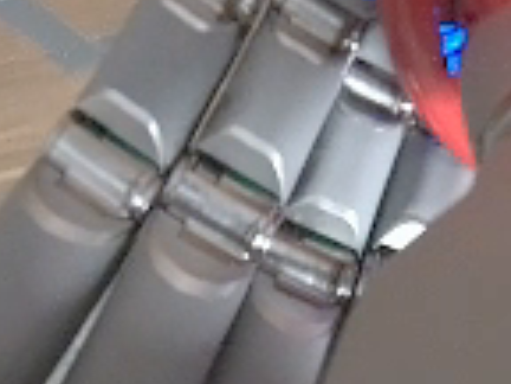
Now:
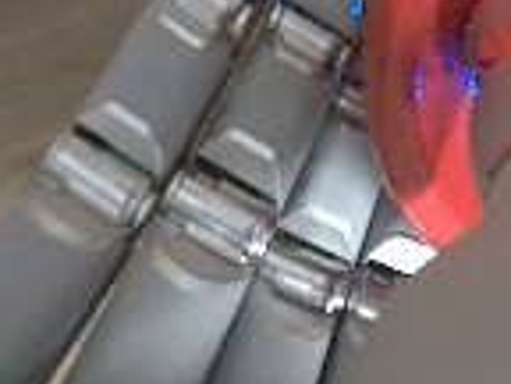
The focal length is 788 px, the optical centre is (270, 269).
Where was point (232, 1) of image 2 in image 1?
moved
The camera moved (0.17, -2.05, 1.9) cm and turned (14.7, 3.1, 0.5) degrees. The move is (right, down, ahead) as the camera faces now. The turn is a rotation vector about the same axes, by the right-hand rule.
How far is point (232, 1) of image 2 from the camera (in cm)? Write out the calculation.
In image 1: it moved, so can't triangulate
Depth ≈ 10.7 cm
